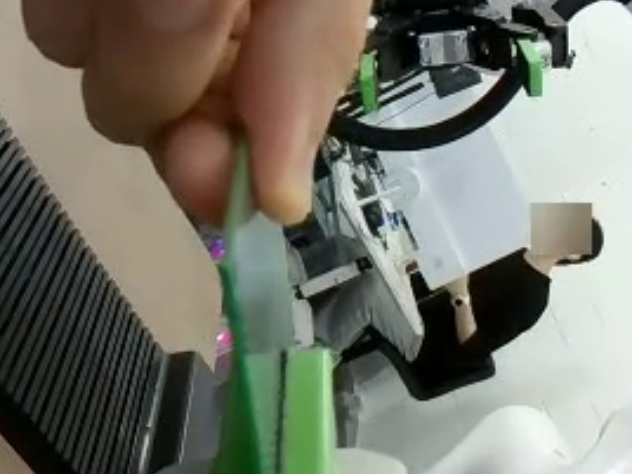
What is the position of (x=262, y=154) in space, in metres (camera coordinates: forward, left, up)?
(0.146, 0.009, 0.014)

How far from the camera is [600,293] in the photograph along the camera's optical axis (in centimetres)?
409.7

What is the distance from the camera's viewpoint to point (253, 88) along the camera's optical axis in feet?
0.47

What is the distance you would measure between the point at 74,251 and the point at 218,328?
28.4 cm

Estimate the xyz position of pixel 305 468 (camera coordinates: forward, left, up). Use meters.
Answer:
(0.127, 0.001, -0.035)

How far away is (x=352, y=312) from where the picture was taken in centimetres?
289.5

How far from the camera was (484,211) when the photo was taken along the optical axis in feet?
8.42

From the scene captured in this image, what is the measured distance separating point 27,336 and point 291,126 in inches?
14.76

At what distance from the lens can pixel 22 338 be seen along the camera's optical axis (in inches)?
18.49

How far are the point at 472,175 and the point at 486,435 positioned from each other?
176.4 centimetres

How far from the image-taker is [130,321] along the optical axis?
0.61 meters

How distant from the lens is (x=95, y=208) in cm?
67.4

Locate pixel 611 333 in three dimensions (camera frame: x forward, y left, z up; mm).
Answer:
(3927, -1419, -476)

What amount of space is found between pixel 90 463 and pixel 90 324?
106 millimetres

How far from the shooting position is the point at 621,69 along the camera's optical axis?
169.61 inches

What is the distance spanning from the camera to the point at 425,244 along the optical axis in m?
2.66

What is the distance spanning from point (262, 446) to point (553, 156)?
4713 mm
